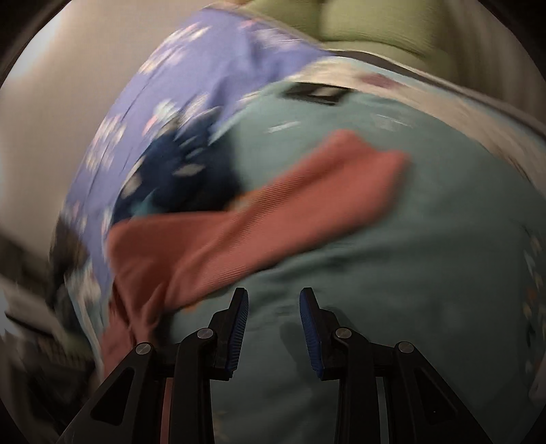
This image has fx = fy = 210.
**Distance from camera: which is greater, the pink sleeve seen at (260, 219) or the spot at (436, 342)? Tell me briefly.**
Looks like the pink sleeve seen at (260, 219).

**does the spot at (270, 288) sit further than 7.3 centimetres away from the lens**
Yes

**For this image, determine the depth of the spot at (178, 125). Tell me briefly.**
Roughly 27.5 centimetres.

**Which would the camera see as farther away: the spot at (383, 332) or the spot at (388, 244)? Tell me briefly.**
The spot at (388, 244), by depth.

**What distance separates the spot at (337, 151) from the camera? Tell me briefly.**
The camera is 18.8 centimetres from the spot at (337, 151).

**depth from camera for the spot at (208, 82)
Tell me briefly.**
59.9 centimetres.

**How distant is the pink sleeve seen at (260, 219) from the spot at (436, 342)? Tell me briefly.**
Roughly 17.0 centimetres in a straight line.

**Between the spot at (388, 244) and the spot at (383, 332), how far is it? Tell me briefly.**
5.9 centimetres or so.

